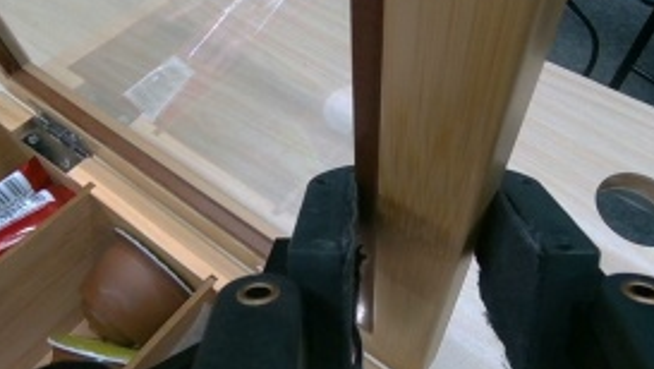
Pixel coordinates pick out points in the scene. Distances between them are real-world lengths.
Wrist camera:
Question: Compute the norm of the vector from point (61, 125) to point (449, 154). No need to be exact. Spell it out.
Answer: two hundred eleven millimetres

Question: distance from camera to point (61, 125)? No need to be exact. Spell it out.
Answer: two hundred thirty-eight millimetres

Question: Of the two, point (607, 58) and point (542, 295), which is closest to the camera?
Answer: point (542, 295)

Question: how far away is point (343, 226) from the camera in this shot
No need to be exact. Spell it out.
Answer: seventy-nine millimetres

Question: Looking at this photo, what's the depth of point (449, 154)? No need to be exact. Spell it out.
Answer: seventy-six millimetres

